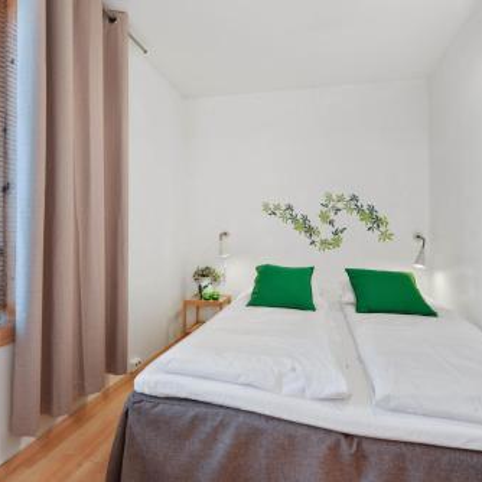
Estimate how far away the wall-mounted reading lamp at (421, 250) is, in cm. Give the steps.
Edges: (419, 232), (419, 268)
Real span: about 30.5 cm
Span in the image = 268 - 232 = 36 px
Focal length: about 330 px
Depth = focal length * real span / span in the image = 330 * 30.5 / 36 = 279.6 cm
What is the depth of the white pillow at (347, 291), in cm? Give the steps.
Edges: (347, 278), (347, 304)
Real span: about 20.8 cm
Span in the image = 304 - 278 = 26 px
Depth = focal length * real span / span in the image = 330 * 20.8 / 26 = 264.0 cm
